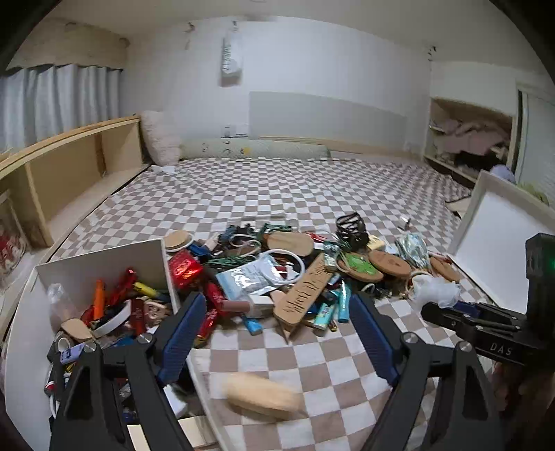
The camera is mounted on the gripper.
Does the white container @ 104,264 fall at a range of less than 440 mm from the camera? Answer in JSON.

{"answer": true}

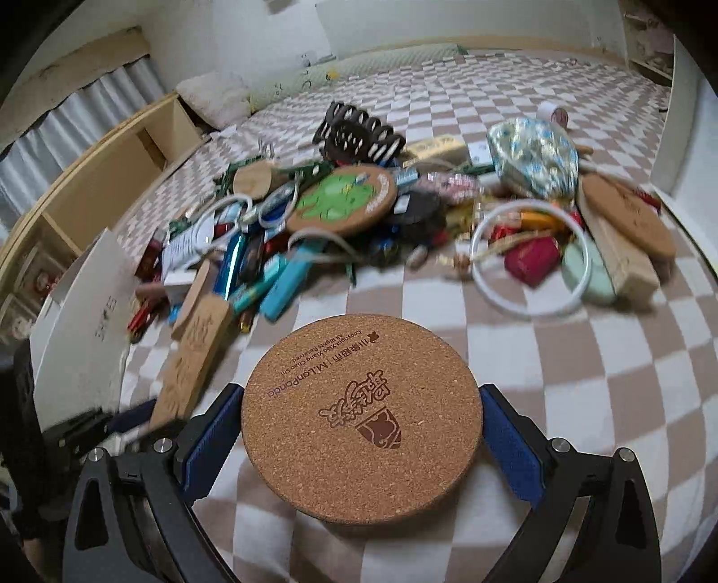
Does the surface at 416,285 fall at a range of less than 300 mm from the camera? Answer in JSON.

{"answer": true}

